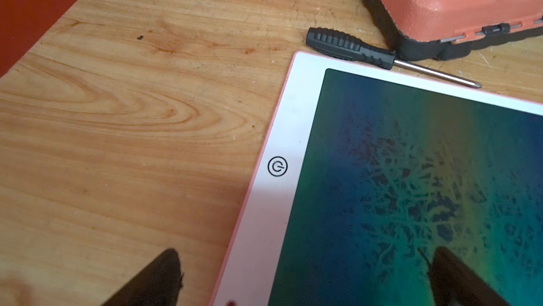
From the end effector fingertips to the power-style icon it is 7.3 centimeters.
